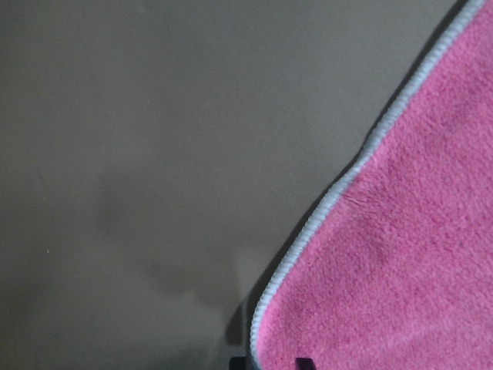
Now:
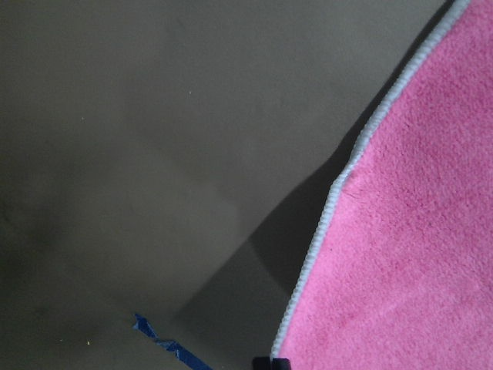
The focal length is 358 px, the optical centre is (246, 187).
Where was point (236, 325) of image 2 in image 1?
out of view
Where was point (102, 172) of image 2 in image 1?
out of view
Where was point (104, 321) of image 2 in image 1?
out of view
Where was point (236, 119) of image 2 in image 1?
[102, 283]
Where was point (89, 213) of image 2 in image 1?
out of view
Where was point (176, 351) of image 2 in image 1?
out of view
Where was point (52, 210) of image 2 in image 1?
out of view
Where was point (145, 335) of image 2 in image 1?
out of view
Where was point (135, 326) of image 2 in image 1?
out of view
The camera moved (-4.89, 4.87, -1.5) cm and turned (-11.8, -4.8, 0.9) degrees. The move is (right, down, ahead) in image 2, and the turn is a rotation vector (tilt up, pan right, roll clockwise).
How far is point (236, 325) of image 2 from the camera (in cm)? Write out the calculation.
In image 1: out of view, so can't triangulate
Depth ≈ 23.4 cm
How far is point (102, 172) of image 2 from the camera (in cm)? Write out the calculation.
In image 1: out of view, so can't triangulate
Depth ≈ 21.8 cm
